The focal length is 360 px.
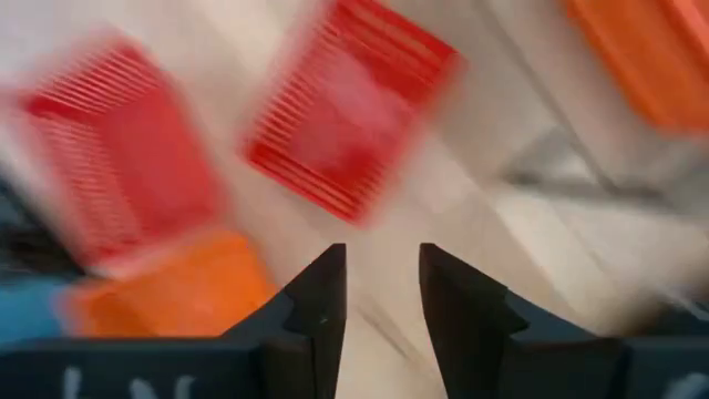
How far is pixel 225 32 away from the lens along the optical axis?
31.6 cm

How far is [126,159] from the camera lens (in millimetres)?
327

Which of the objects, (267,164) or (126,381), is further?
(267,164)

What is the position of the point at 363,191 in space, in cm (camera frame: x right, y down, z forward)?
(1.0, -0.8, 32.3)

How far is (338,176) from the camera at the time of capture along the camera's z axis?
324mm

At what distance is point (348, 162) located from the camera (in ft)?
1.066

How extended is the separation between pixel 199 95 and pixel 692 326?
18.92 inches

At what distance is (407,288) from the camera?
13.41 inches

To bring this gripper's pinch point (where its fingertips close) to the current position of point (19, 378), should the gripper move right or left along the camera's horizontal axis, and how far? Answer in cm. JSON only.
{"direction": "left", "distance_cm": 4.3}

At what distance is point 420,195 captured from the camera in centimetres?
33.1

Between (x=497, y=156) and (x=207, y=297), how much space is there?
0.988 ft

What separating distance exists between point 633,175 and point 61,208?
531 mm

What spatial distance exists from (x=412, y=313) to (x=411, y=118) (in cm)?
18.2

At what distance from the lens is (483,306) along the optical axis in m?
0.068

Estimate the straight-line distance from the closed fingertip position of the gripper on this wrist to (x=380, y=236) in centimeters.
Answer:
22.7

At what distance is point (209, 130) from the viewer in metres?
0.325

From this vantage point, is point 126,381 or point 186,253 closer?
point 126,381

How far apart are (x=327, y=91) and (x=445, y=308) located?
0.268 m

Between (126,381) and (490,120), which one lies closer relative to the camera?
(126,381)

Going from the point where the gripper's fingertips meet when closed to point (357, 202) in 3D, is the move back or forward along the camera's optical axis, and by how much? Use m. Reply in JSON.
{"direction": "forward", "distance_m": 0.212}

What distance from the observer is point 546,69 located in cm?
31.8

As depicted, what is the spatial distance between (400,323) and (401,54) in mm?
241

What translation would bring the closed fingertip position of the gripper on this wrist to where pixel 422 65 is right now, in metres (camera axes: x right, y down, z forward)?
(0.044, -0.124, 0.173)

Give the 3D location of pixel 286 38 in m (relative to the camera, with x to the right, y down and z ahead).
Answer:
(-0.059, -0.143, 0.315)

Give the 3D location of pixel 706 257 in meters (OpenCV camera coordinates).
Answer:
(0.331, 0.054, 0.333)
